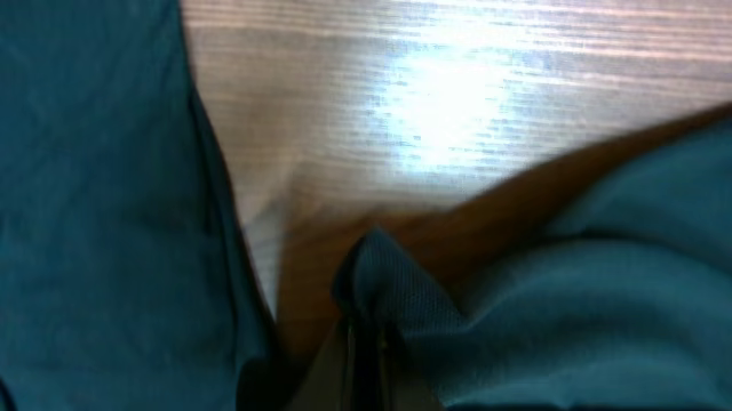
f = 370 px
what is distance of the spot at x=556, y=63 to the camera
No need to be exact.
20 centimeters
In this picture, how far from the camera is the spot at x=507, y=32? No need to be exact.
20 centimeters
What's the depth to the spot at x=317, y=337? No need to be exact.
24 centimeters
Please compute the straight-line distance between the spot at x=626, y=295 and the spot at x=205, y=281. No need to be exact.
26 centimeters
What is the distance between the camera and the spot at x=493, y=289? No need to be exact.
23 centimeters
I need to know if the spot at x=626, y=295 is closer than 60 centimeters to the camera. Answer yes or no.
yes
